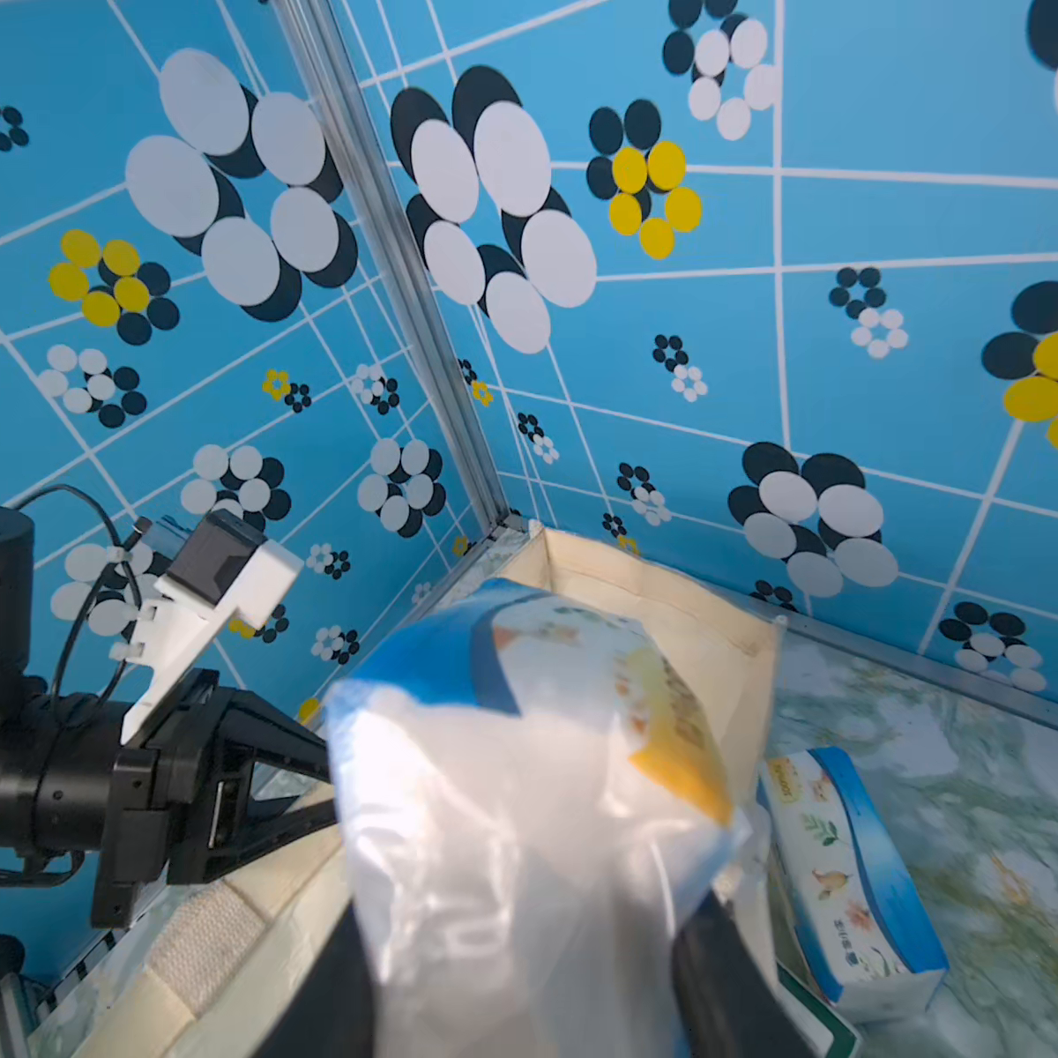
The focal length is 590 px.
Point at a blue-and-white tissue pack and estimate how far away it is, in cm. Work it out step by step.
Location: (870, 945)
Edge pixels: (792, 909), (901, 861)
Apparent size = √((901 - 792)² + (909 - 861)²) = 119 px
Real size ≈ 7.5 cm
Depth = focal length · real size / apparent size = 590 · 7.5 / 119 = 37.2 cm
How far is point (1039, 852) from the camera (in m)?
0.432
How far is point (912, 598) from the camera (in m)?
0.551
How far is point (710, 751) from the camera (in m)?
0.080
